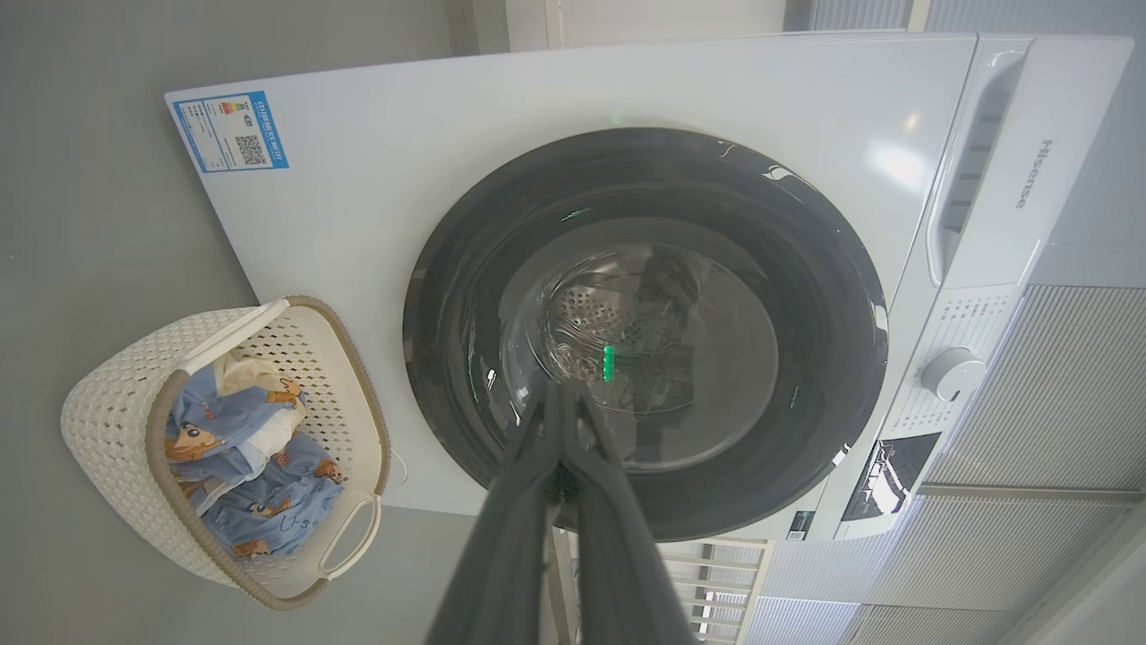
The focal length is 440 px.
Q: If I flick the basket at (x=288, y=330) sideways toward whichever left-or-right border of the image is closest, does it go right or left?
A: left
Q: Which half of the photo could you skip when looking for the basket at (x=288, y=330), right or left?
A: right
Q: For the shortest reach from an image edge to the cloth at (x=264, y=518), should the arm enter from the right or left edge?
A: left
